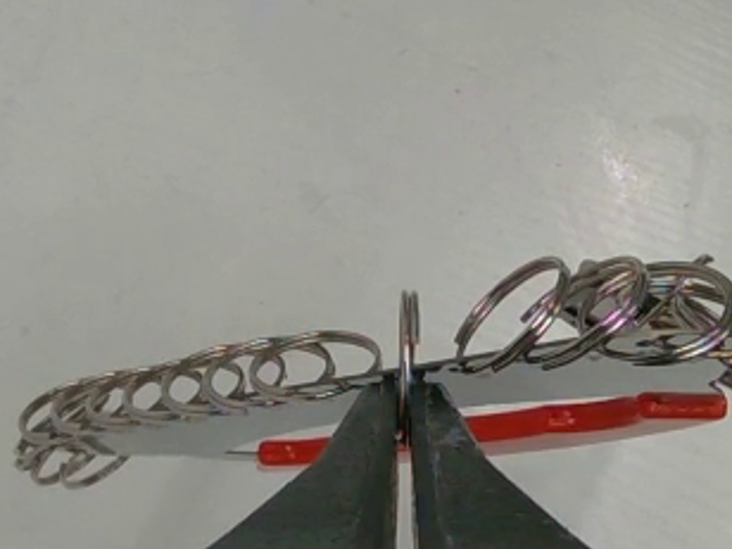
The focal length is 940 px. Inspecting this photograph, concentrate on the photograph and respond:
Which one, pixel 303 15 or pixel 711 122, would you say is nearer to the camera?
pixel 711 122

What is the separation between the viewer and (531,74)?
35.0 cm

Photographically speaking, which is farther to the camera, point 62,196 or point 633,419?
point 62,196

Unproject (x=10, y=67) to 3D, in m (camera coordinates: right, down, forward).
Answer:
(-0.141, -0.082, 0.378)

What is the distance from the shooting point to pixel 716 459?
30.9 cm

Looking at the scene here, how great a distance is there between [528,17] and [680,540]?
19.8cm

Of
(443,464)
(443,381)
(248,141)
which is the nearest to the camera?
(443,464)

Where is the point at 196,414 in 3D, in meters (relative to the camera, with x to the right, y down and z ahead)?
(-0.033, 0.027, 0.182)

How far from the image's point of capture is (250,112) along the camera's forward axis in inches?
14.19

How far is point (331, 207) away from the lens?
0.347 m

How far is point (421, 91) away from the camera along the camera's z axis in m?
0.354

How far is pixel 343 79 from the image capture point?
359 mm

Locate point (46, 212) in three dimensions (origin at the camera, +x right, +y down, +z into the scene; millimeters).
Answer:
(-121, -23, 361)

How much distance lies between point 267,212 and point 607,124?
0.426 ft

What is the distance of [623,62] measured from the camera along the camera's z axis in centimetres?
34.6

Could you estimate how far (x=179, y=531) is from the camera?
0.326 m

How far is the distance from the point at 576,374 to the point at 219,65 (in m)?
0.263

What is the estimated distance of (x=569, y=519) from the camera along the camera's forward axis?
0.311m

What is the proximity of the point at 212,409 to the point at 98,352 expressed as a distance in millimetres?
179

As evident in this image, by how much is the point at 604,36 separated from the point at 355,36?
0.095 meters

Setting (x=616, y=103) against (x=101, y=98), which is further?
(x=101, y=98)

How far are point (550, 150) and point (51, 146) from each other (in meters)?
0.191

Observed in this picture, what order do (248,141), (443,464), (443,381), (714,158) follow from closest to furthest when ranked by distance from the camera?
(443,464) < (443,381) < (714,158) < (248,141)
